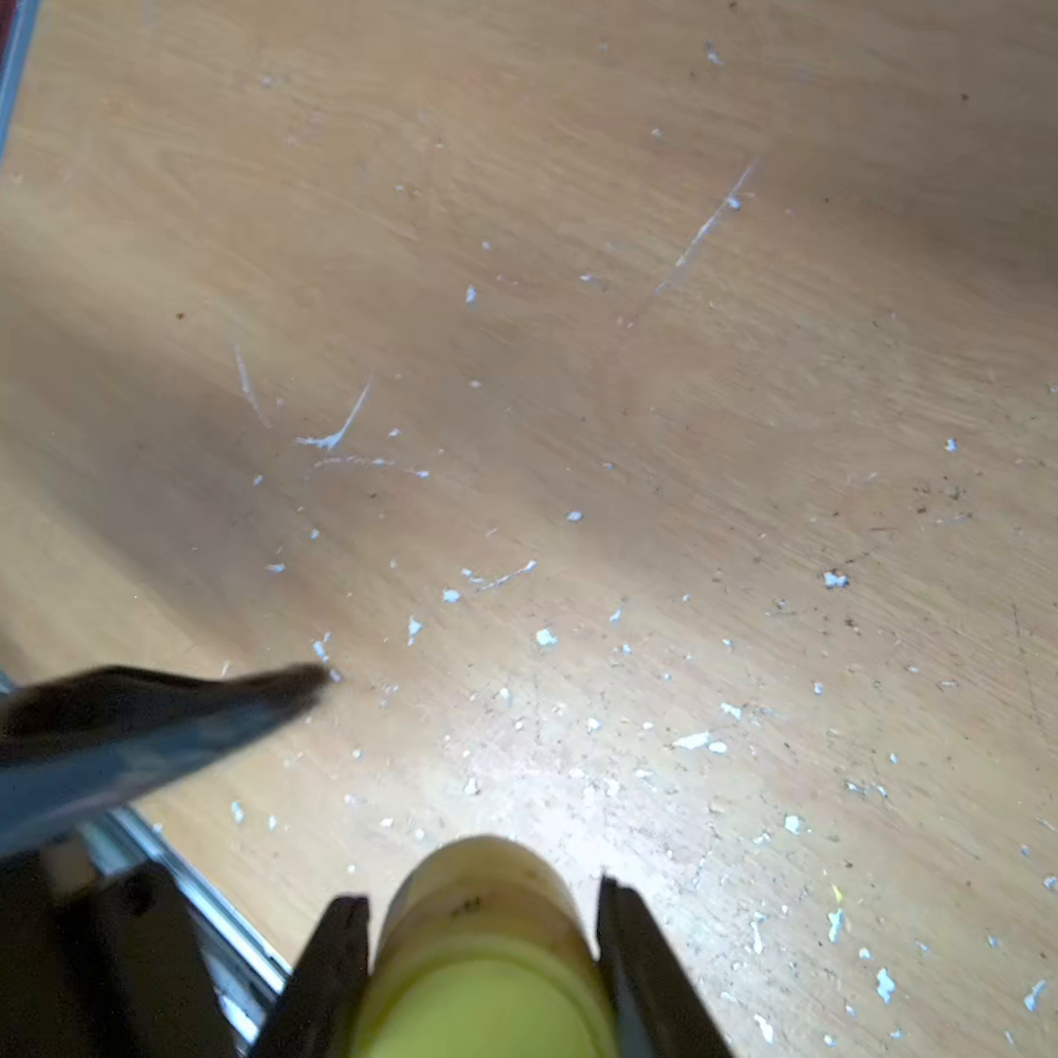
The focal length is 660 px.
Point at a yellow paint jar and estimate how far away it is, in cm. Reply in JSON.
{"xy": [486, 1057], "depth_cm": 7.1}
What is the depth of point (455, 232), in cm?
30.4
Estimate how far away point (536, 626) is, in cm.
29.8
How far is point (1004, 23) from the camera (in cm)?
22.0
